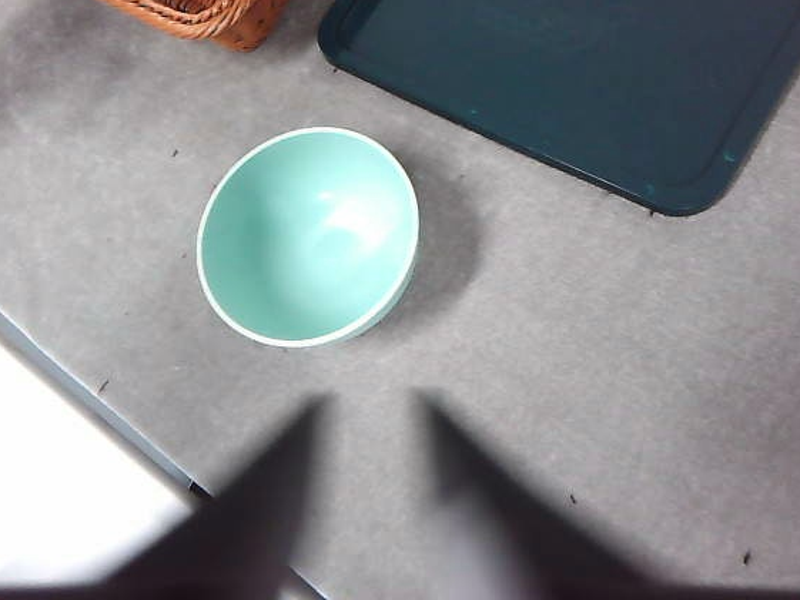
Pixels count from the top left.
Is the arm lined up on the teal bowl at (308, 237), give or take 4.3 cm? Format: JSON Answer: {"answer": false}
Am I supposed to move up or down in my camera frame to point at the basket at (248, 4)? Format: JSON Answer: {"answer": "up"}
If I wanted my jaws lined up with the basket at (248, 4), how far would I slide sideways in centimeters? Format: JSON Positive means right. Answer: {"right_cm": -7.2}
